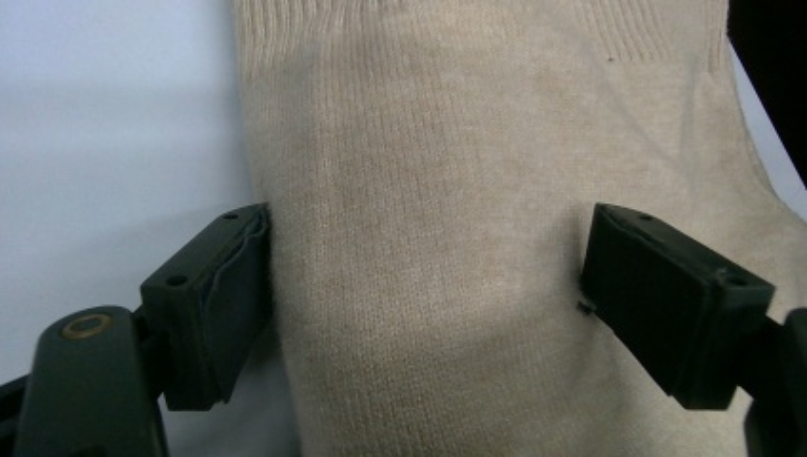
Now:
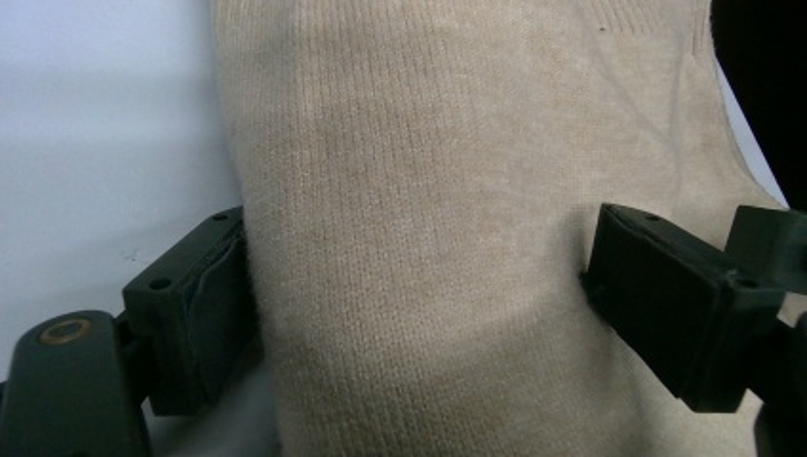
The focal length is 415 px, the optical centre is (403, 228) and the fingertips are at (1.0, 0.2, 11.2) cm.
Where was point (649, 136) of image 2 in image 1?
[660, 163]
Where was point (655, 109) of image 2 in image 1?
[665, 135]
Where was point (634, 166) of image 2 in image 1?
[644, 194]
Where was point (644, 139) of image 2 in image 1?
[654, 168]
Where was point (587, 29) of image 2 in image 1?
[594, 64]
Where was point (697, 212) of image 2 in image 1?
[716, 230]
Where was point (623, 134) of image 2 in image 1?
[632, 164]
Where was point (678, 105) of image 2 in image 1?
[694, 124]
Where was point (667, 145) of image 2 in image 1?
[678, 171]
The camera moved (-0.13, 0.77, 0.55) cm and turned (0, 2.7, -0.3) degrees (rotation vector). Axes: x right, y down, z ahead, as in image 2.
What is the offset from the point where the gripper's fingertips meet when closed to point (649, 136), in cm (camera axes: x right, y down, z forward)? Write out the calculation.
Same point in image 1: (660, 163)
Lens distortion: small
With the camera's turn undone = (660, 163) rotated by (0, -2.7, 0.3) degrees = (634, 166)
Parallax in y = 166 - 136 = 30 px
Pixels from centre = 166 - 228 = -62 px
Depth = (focal length * move down - pixels from centre * move ahead) / parallax = (415 * 0.77 - (-62) * 0.55) / 30 = (319.55 - (-34.1)) / 30 = 353.65 / 30 = 11.8 cm
Right of the camera = (x - centre x) * depth / focal length = (649 - 403) * 11.8 / 415 = 7.0 cm
Down from the camera = (y - centre y) * depth / focal length = (136 - 228) * 11.8 / 415 = -2.6 cm
Offset = (right, down, depth) - fingertips = (7.0, -2.6, 11.8) - (1.0, 0.2, 11.2) = (6.0, -2.8, 0.6) cm
Between the fingers? no
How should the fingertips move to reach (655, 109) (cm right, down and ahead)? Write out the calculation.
Same point in image 1: (665, 135)
Lens distortion: small
With the camera's turn undone = (665, 135) rotated by (0, -2.7, 0.3) degrees = (639, 139)
Parallax in y = 139 - 109 = 30 px
Pixels from centre = 139 - 228 = -89 px
Depth = (focal length * move down - pixels from centre * move ahead) / parallax = (415 * 0.77 - (-89) * 0.55) / 30 = (319.55 - (-48.95)) / 30 = 368.5 / 30 = 12.3 cm
Right of the camera ≈ 7.6 cm
Down from the camera ≈ -3.6 cm
Offset = (right, down, depth) - fingertips = (7.6, -3.6, 12.3) - (1.0, 0.2, 11.2) = (6.6, -3.8, 1.1) cm
Between the fingers? no
